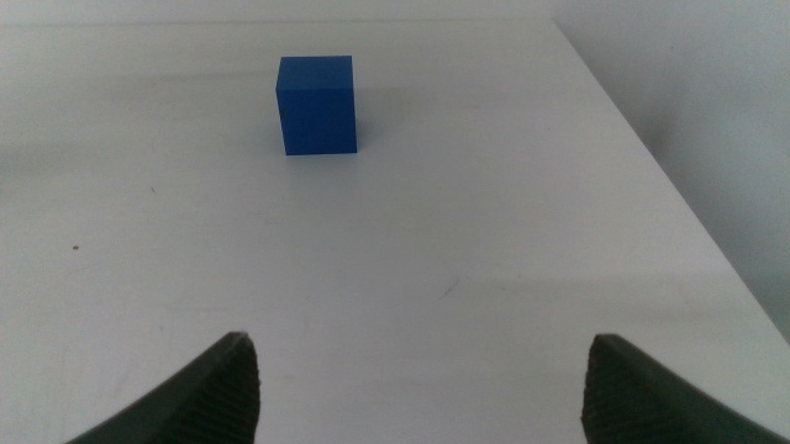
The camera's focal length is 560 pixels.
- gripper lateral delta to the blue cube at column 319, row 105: 5.7 cm left
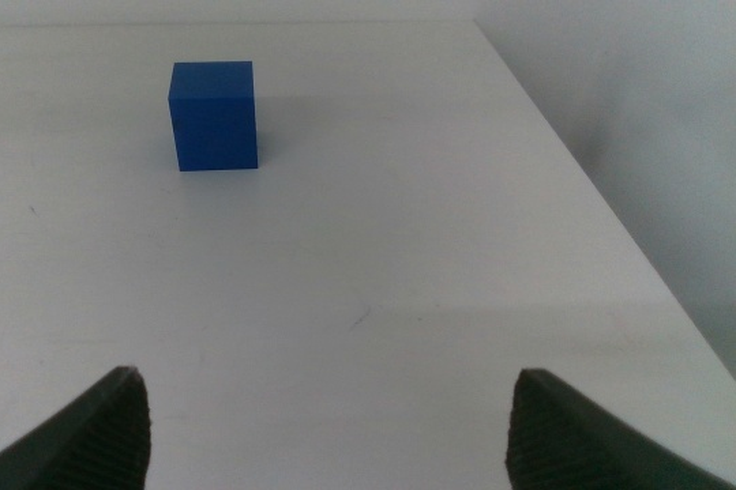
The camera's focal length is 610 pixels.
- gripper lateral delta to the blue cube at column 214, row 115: 5.8 cm left
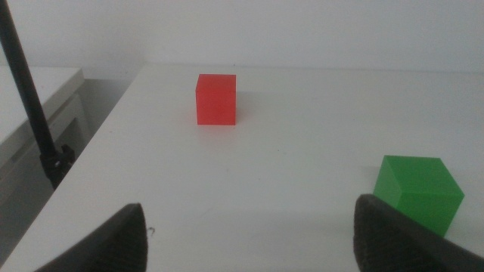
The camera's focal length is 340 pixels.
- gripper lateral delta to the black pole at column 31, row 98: 25.8 cm left
